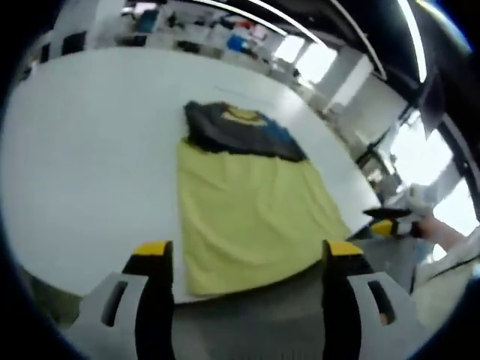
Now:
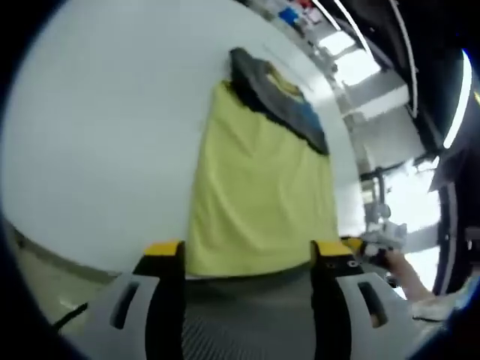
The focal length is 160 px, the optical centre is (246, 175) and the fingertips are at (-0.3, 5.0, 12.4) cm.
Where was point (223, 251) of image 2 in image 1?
[219, 271]
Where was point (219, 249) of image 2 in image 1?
[215, 270]
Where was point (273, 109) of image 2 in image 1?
[234, 143]
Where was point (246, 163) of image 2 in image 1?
[221, 197]
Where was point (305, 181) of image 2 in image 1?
[287, 191]
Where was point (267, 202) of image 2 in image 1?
[252, 223]
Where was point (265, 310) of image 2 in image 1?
[272, 321]
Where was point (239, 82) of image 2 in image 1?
[196, 134]
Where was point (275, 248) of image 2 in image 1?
[272, 260]
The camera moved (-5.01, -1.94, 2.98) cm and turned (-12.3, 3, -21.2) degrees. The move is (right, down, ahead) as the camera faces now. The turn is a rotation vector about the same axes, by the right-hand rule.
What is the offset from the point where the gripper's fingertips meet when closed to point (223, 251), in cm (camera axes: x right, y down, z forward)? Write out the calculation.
In image 1: (219, 271)
Lens distortion: too large to triangulate
Depth by eye ≈ 14.8 cm
Right of the camera ≈ -2.3 cm
Down from the camera ≈ 7.6 cm
From the fingertips = (right, down, depth) - fingertips = (-2.3, 7.6, 14.8) - (-0.3, 5.0, 12.4) = (-2.0, 2.6, 2.4) cm
Is that point where the fingertips would close? no
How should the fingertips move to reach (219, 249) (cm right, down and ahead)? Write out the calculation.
In image 1: (215, 270)
Lens distortion: too large to triangulate
Depth by eye ≈ 14.5 cm
Right of the camera ≈ -2.7 cm
Down from the camera ≈ 7.3 cm
From the fingertips = (right, down, depth) - fingertips = (-2.7, 7.3, 14.5) - (-0.3, 5.0, 12.4) = (-2.4, 2.3, 2.1) cm
Is that point where the fingertips would close? no
